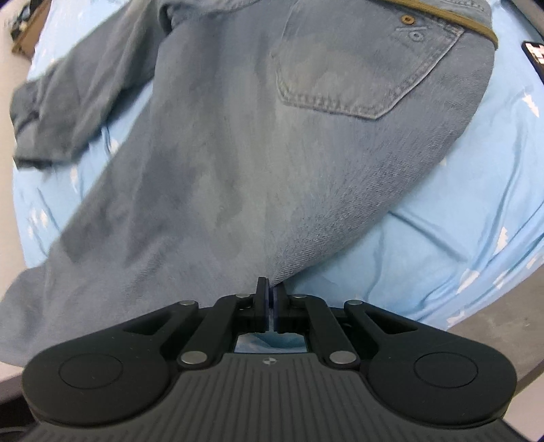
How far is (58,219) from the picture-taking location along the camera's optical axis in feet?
0.95

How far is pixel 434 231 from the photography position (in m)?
0.16

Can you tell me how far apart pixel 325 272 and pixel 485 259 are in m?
0.14

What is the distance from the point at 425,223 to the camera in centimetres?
16.6

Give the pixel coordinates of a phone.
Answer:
(534,54)

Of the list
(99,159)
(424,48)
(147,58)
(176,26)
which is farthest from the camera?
(99,159)

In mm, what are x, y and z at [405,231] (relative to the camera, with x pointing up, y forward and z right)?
(-6, 171, 101)

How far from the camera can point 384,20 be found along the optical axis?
0.15m

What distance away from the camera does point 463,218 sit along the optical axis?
0.16 m

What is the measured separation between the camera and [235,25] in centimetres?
19.2

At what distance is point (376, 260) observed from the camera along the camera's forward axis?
17.7cm

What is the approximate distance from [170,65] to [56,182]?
28.5 centimetres

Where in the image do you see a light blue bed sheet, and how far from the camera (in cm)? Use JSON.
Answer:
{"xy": [459, 221], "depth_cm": 15.9}

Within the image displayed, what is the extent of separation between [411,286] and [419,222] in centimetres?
5.0

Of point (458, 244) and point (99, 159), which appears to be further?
point (99, 159)

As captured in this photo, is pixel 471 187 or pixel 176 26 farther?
pixel 176 26

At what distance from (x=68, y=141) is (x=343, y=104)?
13.68 inches

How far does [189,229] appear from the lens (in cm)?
19.1

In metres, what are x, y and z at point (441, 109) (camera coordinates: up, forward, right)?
(0.078, 0.131, 0.116)
